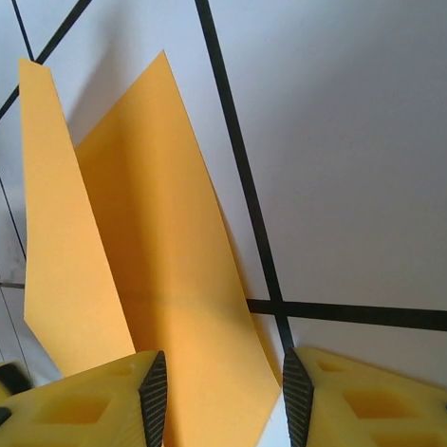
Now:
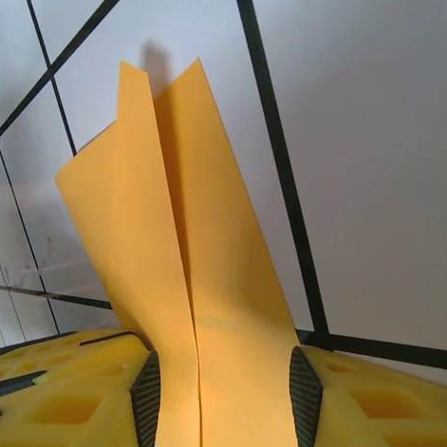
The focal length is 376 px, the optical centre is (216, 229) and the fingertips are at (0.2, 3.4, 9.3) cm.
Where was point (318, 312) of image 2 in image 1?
[273, 283]
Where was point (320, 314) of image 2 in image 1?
[274, 284]
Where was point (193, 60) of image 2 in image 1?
[158, 52]
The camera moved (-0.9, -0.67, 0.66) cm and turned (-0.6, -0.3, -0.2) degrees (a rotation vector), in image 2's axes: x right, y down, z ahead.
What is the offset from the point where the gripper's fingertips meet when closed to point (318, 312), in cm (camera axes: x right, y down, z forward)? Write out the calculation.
Match in image 1: (273, 283)
Lens distortion: small
With the camera's turn undone = (273, 283) rotated by (0.6, 0.3, 0.2) degrees = (275, 279)
Disparity in x = 275 - 318 = -43 px
Pixels from centre = 275 - 216 = 59 px
Depth = (focal length * move right - pixels from centre * move ahead) / disparity = (376 * (-0.9) - 59 * 0.66) / (-43) = (-338.4 - 38.94) / (-43) = -377.34 / (-43) = 8.8 cm
Right of the camera = (x - centre x) * depth / focal length = (318 - 216) * 8.8 / 376 = 2.4 cm
Down from the camera = (y - centre y) * depth / focal length = (312 - 229) * 8.8 / 376 = 1.9 cm
From the fingertips = (right, down, depth) - fingertips = (2.4, 1.9, 8.8) - (0.2, 3.4, 9.3) = (2.2, -1.5, -0.5) cm
Between the fingers? maybe
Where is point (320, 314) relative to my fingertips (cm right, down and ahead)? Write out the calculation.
Match in image 1: (274, 284)
Lens distortion: small
With the camera's turn undone = (274, 284) rotated by (0.6, 0.3, 0.2) degrees = (276, 280)
Disparity in x = 276 - 320 = -44 px
Pixels from centre = 276 - 216 = 60 px
Depth = (focal length * move right - pixels from centre * move ahead) / disparity = (376 * (-0.9) - 60 * 0.66) / (-44) = (-338.4 - 39.6) / (-44) = -378 / (-44) = 8.6 cm
Right of the camera = (x - centre x) * depth / focal length = (320 - 216) * 8.6 / 376 = 2.4 cm
Down from the camera = (y - centre y) * depth / focal length = (314 - 229) * 8.6 / 376 = 1.9 cm
From the fingertips = (right, down, depth) - fingertips = (2.4, 1.9, 8.6) - (0.2, 3.4, 9.3) = (2.2, -1.5, -0.7) cm
Between the fingers? maybe
